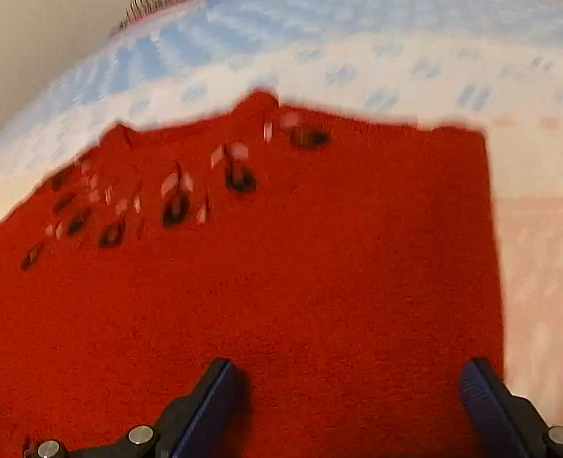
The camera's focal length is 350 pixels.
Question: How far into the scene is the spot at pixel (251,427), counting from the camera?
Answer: I'd say 4.2 inches.

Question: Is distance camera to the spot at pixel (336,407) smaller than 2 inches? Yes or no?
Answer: no

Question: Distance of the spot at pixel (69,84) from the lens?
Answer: About 28.6 inches from the camera.

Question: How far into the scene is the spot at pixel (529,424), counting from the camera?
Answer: Close to 2.3 inches.

